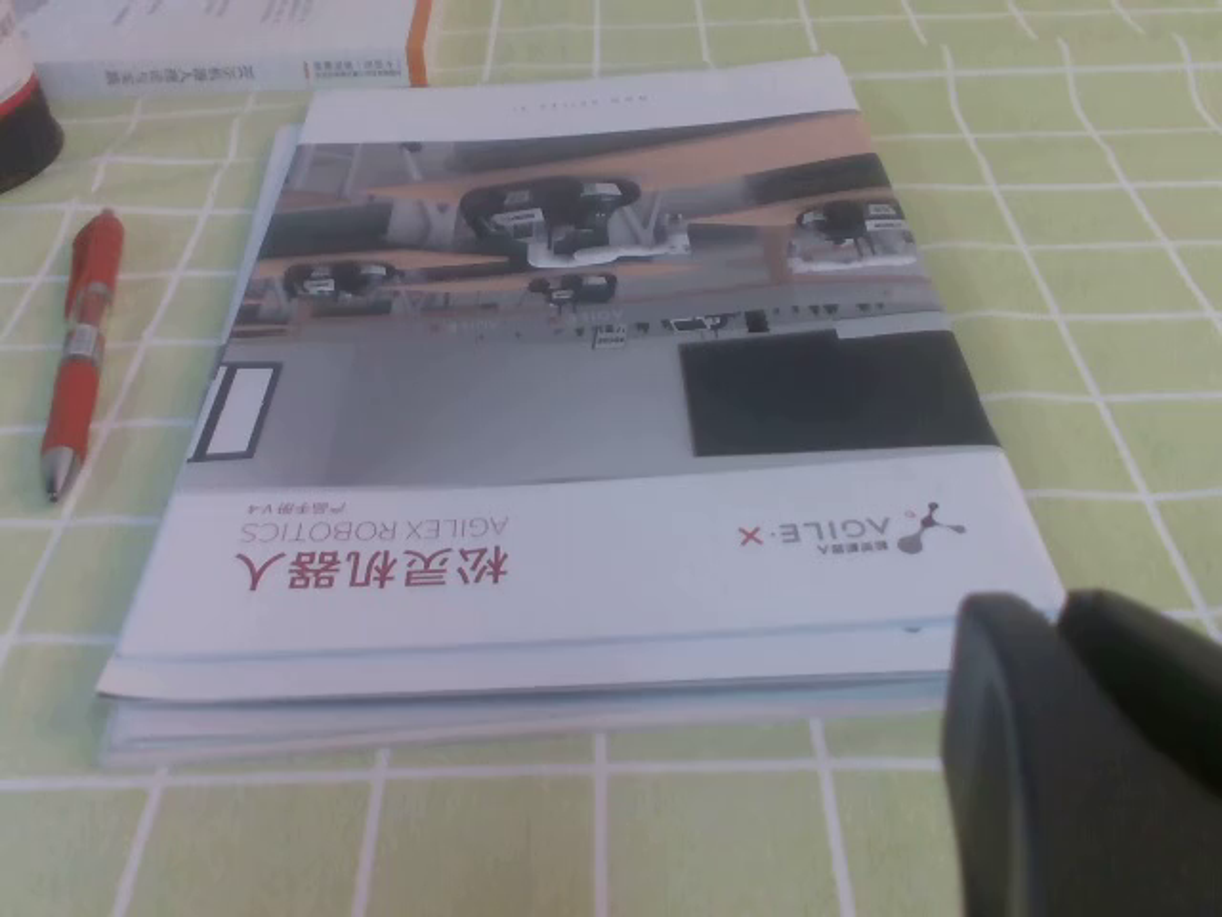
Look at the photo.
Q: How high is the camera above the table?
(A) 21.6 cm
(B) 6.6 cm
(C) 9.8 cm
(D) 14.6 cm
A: A
